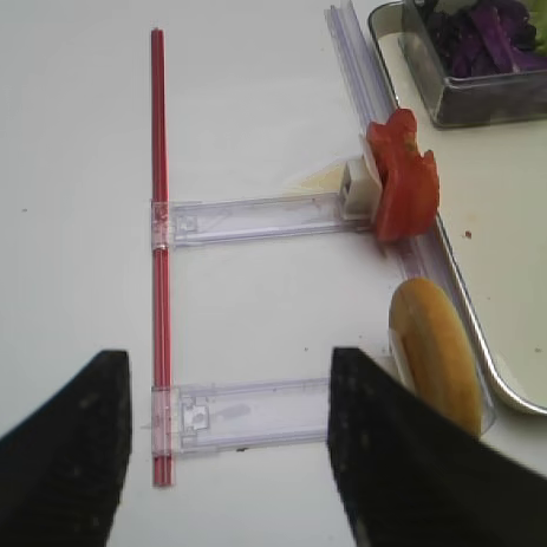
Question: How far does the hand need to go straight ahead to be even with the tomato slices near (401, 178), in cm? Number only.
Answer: 23.8

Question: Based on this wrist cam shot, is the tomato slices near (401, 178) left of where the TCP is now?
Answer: No

